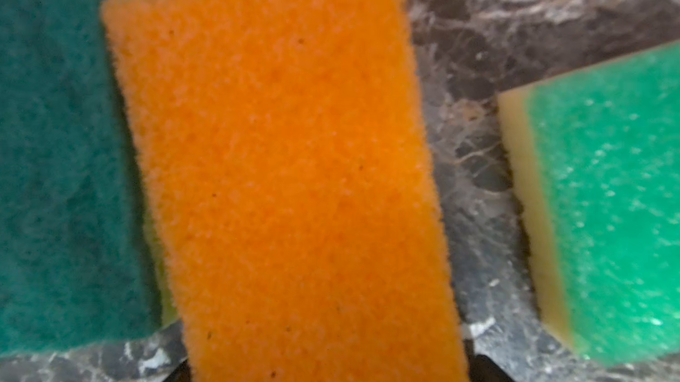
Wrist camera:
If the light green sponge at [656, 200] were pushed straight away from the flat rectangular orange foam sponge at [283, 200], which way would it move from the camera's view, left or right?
Right.
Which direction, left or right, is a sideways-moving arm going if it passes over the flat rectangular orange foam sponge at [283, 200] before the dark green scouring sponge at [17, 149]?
Left.
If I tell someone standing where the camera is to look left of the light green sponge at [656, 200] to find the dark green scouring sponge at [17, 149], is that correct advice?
Yes.
